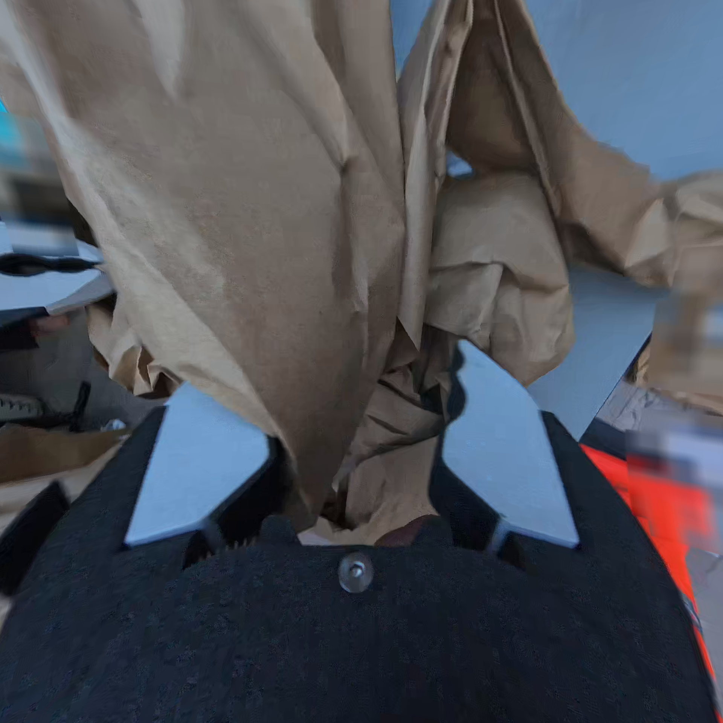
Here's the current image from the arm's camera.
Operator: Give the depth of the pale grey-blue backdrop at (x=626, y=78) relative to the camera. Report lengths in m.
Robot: 0.246
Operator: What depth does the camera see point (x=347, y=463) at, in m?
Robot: 0.258
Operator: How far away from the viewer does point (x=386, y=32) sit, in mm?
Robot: 101
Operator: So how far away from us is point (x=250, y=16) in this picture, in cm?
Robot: 7.9
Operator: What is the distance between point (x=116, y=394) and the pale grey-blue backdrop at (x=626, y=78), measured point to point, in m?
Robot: 2.442
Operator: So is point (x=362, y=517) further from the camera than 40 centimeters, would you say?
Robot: no
